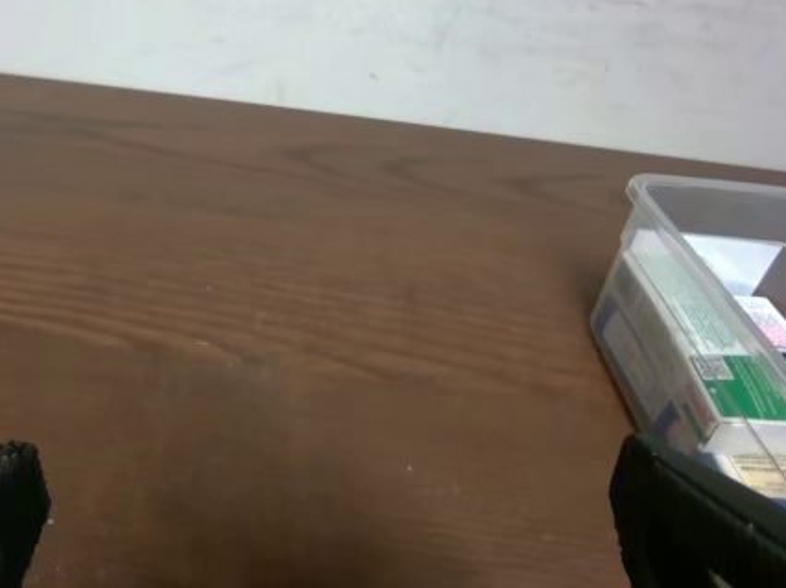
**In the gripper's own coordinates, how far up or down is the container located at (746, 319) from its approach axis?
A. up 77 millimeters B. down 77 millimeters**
B

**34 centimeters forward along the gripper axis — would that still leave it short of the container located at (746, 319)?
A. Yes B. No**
B

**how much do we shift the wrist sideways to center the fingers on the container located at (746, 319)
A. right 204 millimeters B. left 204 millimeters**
A

